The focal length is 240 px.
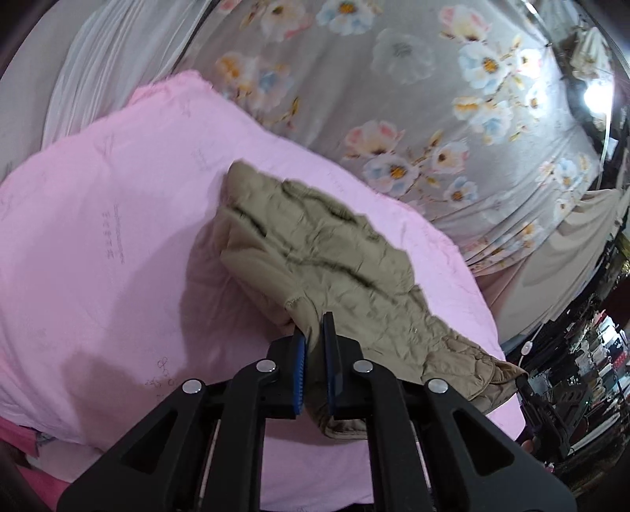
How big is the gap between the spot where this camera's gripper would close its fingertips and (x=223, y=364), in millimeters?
176

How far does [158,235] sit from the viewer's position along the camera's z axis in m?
0.304

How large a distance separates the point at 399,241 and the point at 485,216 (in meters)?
0.570

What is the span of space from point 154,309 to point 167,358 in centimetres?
6.5

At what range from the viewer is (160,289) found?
0.260 m

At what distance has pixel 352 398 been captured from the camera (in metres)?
0.065

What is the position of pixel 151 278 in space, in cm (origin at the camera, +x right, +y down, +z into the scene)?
(-21.1, 3.0, 25.9)

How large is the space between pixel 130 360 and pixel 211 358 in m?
0.096

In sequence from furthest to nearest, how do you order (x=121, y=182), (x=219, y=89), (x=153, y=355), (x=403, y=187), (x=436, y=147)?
(x=403, y=187)
(x=436, y=147)
(x=219, y=89)
(x=121, y=182)
(x=153, y=355)

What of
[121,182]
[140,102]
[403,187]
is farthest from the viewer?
[403,187]

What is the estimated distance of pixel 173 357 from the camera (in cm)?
21.3

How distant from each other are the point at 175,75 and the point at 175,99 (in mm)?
184

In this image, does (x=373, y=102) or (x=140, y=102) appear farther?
(x=373, y=102)

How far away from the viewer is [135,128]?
1.259ft

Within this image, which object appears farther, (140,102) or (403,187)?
(403,187)

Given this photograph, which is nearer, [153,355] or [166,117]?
[153,355]

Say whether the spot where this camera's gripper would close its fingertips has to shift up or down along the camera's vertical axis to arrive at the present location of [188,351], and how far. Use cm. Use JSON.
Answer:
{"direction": "down", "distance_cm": 7.2}

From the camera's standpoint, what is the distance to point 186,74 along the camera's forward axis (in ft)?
1.834

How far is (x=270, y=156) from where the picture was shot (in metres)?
0.666

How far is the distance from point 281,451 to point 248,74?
943 millimetres

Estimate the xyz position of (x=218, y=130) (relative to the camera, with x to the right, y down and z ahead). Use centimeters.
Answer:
(-25.8, -33.3, 54.9)

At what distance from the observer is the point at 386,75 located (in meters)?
0.600

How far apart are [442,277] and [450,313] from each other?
0.204 m

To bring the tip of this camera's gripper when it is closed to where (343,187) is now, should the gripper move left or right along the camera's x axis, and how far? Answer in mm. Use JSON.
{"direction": "right", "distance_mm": 97}

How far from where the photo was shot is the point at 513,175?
0.783 m

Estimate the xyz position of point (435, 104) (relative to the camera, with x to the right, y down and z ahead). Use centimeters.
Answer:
(42.0, -52.6, 64.8)

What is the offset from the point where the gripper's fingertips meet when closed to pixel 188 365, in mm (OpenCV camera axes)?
(-137, 85, 88)
